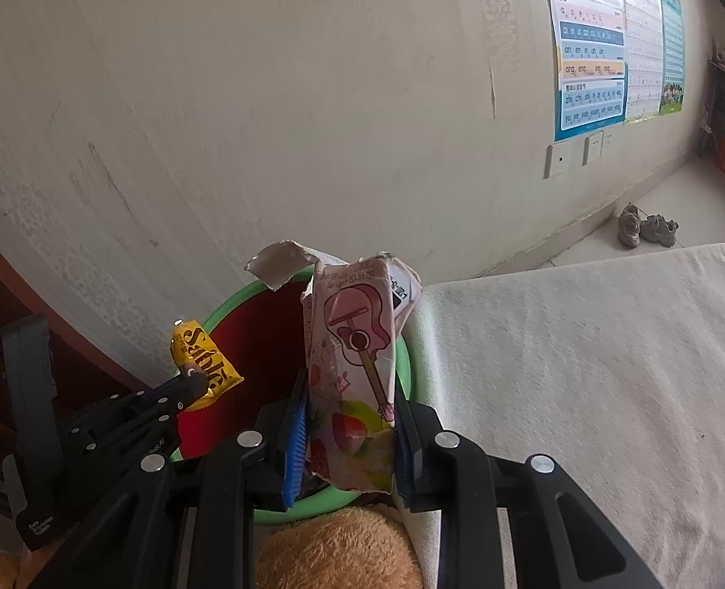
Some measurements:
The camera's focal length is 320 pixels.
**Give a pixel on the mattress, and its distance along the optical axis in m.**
579,393, 0.21 metres

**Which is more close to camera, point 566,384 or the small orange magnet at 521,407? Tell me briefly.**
I can't spot any small orange magnet.

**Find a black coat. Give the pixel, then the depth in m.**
I can't find the black coat in this picture.

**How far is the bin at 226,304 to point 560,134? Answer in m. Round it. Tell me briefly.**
Around 0.74 metres, point to point.

